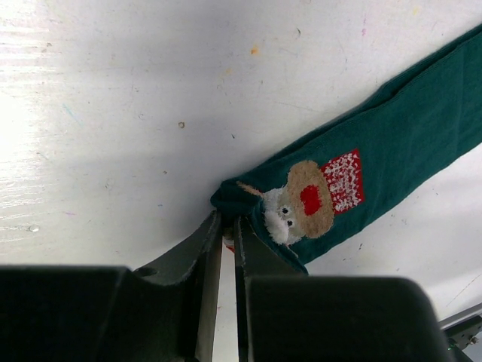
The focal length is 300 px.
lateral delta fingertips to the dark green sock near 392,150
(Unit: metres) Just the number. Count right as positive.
+0.095
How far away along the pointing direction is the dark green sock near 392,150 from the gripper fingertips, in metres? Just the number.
0.045
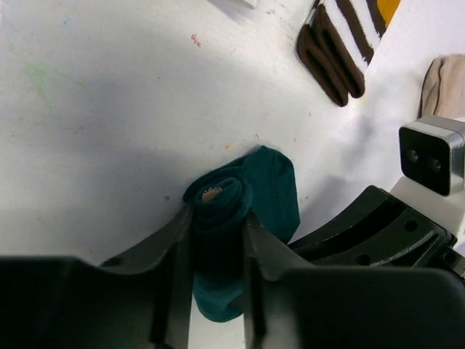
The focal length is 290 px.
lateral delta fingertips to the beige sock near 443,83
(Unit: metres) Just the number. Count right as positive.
+0.233
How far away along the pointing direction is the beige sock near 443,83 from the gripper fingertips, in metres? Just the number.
0.194
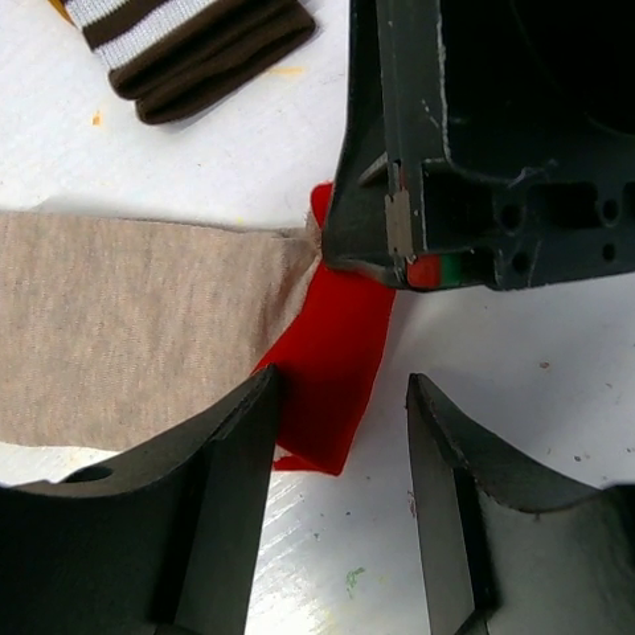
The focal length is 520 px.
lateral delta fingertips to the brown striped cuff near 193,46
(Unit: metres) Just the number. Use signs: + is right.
-0.053
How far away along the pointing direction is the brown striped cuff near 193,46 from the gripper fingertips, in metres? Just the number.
0.101
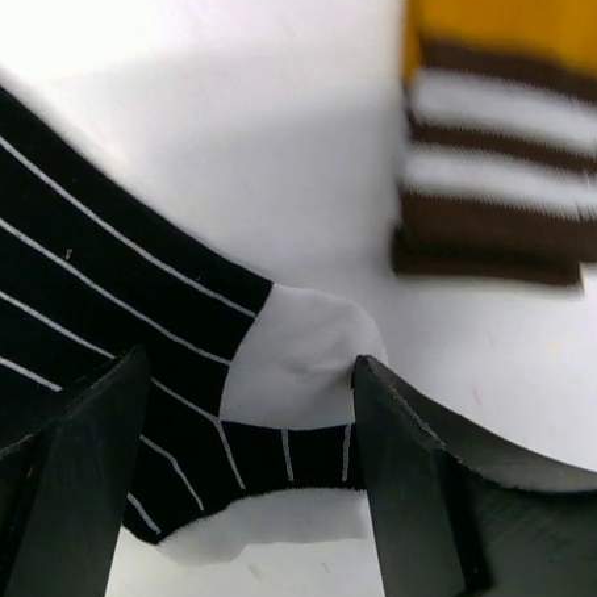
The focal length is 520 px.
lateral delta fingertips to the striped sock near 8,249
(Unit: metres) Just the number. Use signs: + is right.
-0.066
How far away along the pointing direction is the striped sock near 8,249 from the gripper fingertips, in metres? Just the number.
0.018
